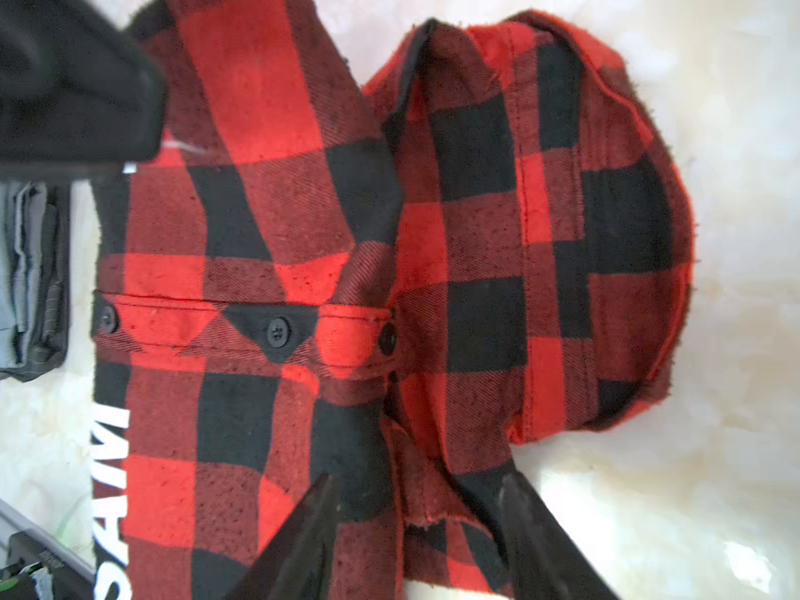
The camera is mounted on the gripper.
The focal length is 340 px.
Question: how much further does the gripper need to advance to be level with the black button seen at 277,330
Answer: About 2.5 inches, forward only.

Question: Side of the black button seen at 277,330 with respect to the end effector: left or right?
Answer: left

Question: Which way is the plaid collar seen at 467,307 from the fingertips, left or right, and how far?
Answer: Roughly 1.0 inches right.

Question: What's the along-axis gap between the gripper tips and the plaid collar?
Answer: 2.7 inches in the pointing direction.

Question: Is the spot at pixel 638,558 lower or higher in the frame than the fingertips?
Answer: The spot at pixel 638,558 is lower in the frame.

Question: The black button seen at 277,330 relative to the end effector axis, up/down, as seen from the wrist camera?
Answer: A correction of 0.5 inches up.

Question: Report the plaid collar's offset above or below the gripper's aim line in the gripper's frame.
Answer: I'd say 0.7 inches up.

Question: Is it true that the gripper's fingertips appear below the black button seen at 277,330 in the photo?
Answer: Yes.

